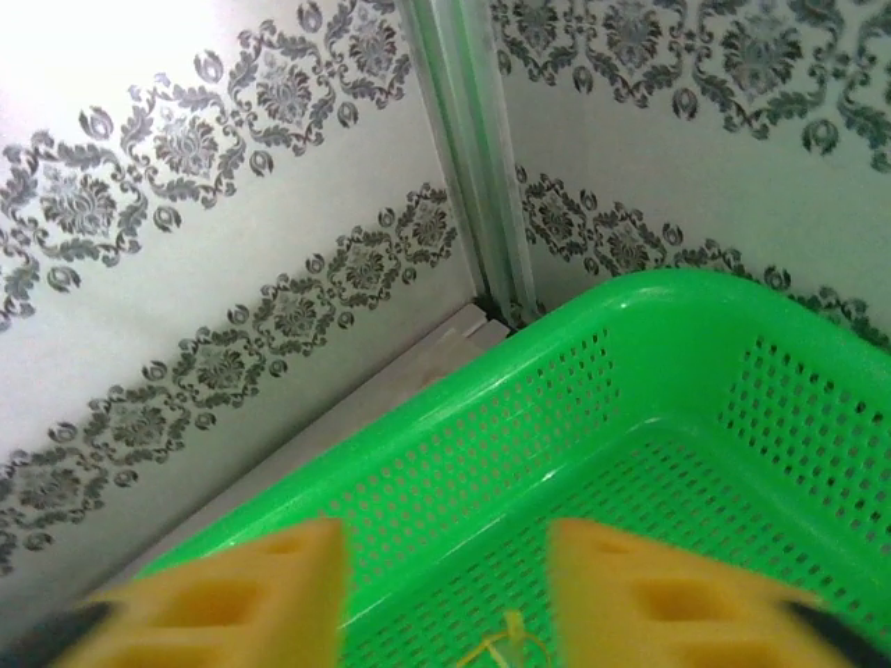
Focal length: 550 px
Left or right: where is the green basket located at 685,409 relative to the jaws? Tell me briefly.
Right, as far as I can tell.
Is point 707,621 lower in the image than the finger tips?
Yes.
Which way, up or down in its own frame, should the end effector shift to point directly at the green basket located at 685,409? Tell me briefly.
It's down.
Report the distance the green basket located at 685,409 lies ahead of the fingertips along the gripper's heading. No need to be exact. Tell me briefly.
0.20 meters in the pointing direction.
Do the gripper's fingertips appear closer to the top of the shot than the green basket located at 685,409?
No.
